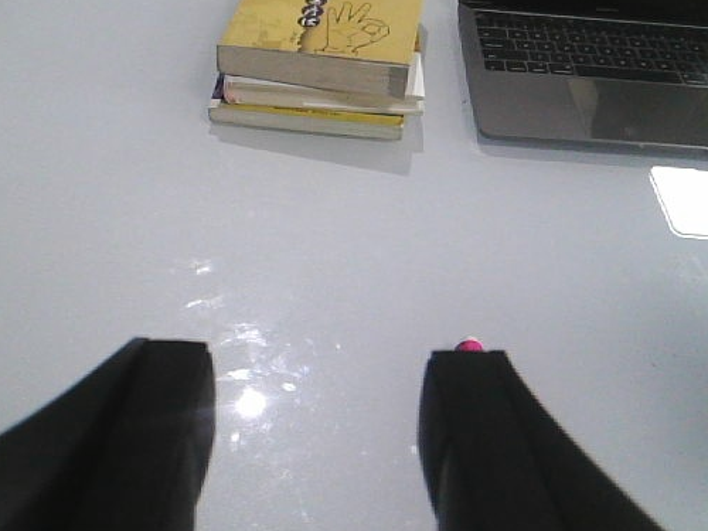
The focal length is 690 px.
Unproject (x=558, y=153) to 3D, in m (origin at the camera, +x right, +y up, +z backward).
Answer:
(0.161, 0.089, -0.554)

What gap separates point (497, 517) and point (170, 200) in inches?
17.07

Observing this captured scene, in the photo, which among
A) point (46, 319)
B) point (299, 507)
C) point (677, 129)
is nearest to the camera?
point (299, 507)

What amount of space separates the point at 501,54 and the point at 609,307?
28.0cm

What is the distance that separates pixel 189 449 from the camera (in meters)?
0.094

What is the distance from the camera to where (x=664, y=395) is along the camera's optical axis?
0.415 m

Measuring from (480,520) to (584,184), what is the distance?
1.605 feet

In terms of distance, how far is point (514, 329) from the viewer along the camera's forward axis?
0.436 m

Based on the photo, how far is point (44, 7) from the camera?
24.73 inches

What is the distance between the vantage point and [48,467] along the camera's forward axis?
7.7 centimetres

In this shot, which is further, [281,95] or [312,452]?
[281,95]

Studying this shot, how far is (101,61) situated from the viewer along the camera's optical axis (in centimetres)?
58.2

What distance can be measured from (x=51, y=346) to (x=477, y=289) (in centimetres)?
26.2

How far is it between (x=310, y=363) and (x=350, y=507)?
3.36 inches

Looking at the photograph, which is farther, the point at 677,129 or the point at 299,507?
the point at 677,129

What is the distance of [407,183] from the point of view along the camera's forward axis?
51.6 centimetres

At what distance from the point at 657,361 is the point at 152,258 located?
0.319m

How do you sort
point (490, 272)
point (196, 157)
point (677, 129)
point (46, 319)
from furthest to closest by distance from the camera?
1. point (677, 129)
2. point (196, 157)
3. point (490, 272)
4. point (46, 319)

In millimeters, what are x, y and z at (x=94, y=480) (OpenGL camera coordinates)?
(-31, -26, -85)

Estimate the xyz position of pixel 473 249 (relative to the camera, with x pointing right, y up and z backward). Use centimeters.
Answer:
(8.1, 1.1, -47.7)

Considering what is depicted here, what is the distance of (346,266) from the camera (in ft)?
1.500

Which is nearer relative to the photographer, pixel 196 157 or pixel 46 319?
pixel 46 319

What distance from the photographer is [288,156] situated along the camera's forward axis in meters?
0.524
